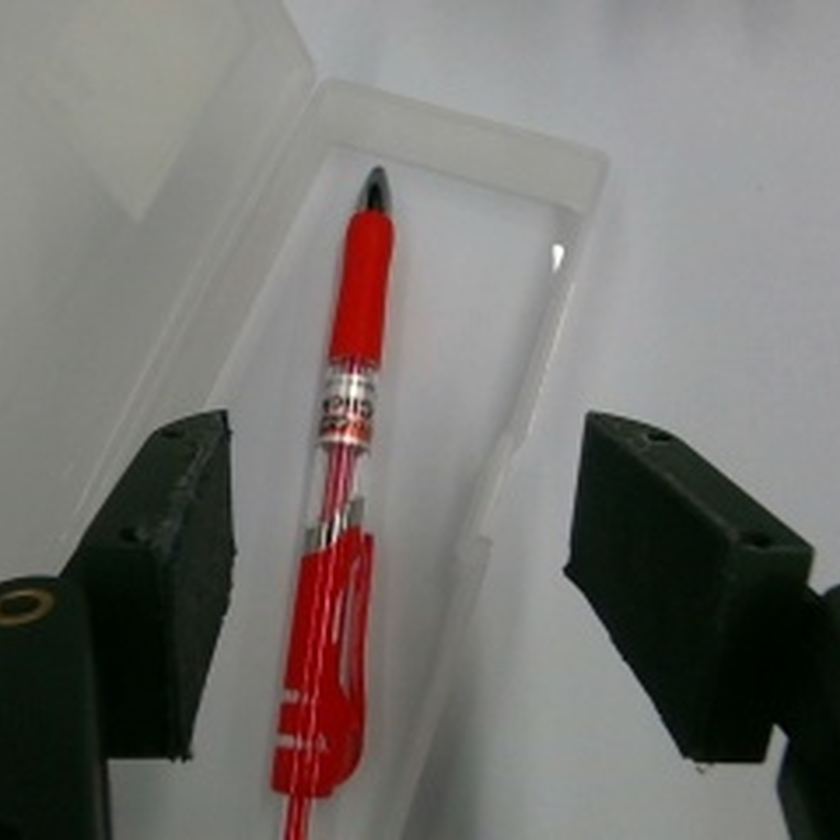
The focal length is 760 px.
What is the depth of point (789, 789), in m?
0.069
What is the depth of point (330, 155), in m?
0.201
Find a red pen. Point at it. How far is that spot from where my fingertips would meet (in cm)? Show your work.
Where the fingertips would meet: pixel (404, 470), depth ≈ 11.4 cm
Red pen: pixel (320, 712), depth ≈ 14.1 cm
Ahead = object depth − fingertip depth = 14.1 − 11.4 = 2.7 cm
Right of the fingertips ≈ -1.3 cm
Down from the fingertips ≈ 4.7 cm
Total distance = √(ahead² + right² + down²) = √(2.7² + (-1.3)² + 4.7²) = 5.6 cm
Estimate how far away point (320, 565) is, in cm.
15.1
